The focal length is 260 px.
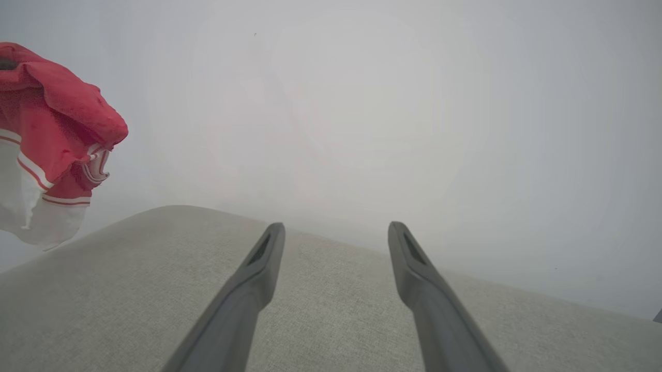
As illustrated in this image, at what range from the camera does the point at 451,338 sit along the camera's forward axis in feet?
0.20

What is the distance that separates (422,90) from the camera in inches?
16.48

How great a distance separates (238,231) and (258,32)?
1.281 feet

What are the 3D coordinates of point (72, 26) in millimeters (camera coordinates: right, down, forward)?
(-802, -557, 732)

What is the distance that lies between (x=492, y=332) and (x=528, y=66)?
14.10 inches

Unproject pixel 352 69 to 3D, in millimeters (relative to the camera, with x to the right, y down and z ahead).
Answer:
(37, -242, 450)

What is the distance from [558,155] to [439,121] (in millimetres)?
181

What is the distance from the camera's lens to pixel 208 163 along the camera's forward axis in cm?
71.7

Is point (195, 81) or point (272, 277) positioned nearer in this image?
point (272, 277)

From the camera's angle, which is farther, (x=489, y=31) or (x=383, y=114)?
(x=383, y=114)

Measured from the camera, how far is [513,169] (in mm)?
408

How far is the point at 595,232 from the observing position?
392 mm

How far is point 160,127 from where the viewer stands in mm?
746

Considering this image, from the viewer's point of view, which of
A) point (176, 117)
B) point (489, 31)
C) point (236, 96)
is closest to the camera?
point (489, 31)

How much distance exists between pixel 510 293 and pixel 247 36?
62.9 centimetres

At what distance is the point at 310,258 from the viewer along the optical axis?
37.9 cm

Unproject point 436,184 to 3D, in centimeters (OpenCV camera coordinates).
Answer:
(19.3, -4.0, 47.2)

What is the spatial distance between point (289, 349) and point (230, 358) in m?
0.20

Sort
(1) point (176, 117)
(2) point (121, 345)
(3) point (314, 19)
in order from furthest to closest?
(1) point (176, 117) > (3) point (314, 19) > (2) point (121, 345)

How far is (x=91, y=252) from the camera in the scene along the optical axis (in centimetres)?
41.1

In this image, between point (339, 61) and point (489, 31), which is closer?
point (489, 31)

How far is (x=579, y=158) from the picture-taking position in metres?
0.36

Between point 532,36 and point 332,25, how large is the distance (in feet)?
0.99
